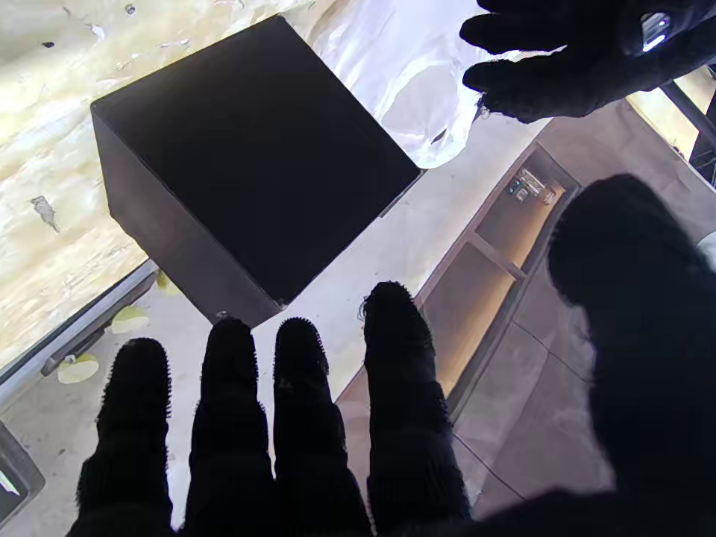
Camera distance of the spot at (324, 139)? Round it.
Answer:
about 25 centimetres
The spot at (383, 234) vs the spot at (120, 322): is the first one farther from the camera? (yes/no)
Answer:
yes
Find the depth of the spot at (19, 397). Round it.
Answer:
about 47 centimetres
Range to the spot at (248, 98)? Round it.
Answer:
about 24 centimetres
